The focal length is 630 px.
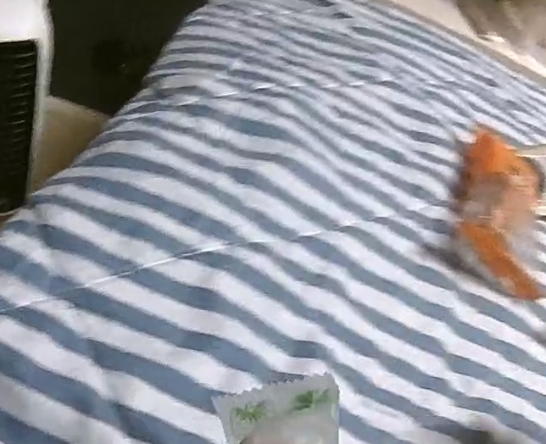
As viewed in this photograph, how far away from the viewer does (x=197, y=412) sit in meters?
0.21

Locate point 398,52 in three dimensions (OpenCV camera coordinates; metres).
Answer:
(0.098, -0.138, 0.487)

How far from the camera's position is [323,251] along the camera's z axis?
29.3cm

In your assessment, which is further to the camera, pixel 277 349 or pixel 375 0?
pixel 375 0

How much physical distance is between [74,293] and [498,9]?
23.52 inches

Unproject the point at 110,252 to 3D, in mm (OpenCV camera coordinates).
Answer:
(-64, 11, 247)

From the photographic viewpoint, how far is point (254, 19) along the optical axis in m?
0.46

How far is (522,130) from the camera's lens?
0.47 meters

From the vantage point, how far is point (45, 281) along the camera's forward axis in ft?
0.75

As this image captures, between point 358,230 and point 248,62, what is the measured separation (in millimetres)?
149

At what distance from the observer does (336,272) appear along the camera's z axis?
0.947 feet

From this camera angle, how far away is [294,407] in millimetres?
144

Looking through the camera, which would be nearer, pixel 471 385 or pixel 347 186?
pixel 471 385

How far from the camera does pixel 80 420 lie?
0.629 ft

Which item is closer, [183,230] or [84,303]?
[84,303]

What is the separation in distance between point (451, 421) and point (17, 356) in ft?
0.58

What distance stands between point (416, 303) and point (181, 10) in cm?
47.2
